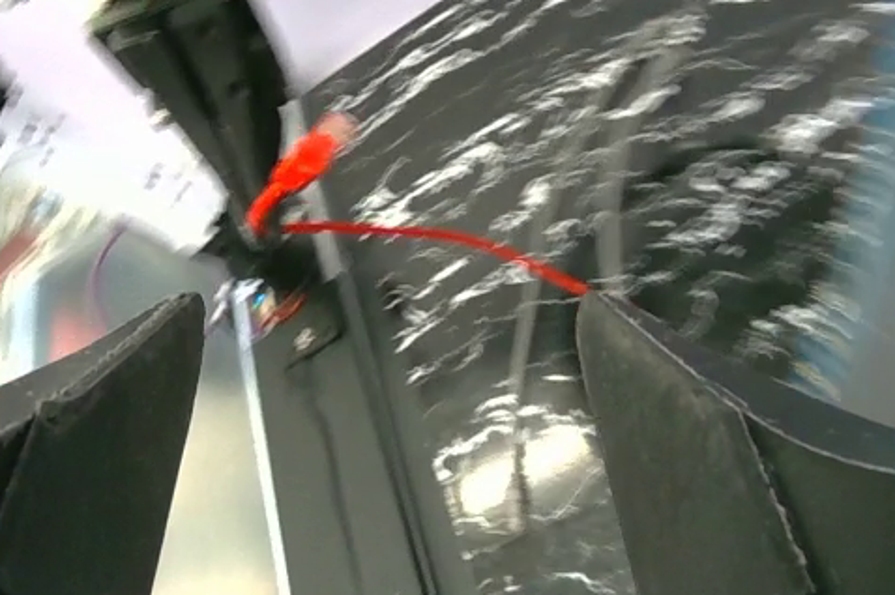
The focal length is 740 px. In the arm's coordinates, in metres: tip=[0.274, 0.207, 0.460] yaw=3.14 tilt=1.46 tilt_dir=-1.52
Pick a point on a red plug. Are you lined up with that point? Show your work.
Red plug: pixel (309, 158)
Spot straight below the gripper: (715, 567)
Error right in the image ~ -0.076 m
Error up in the image ~ 0.115 m
Image right, in the arm's axes = (cos(yaw), sin(yaw)) = (cos(3.14), sin(3.14)) = (-1.000, 0.002)
Image up, in the arm's axes = (-sin(yaw), cos(yaw)) = (-0.002, -1.000)
Move = error right * image right + error up * image up = -0.076 * (-1.000, 0.002) + 0.115 * (-0.002, -1.000) = (0.076, -0.115) m
New position = tip + move = (0.274, 0.207) + (0.076, -0.115) = (0.350, 0.092) m
Distance to move = sqrt(0.076**2 + (-0.115)**2) = 0.138 m
Lined up (within 0.02 m)? 0.138 >= 0.02, so no
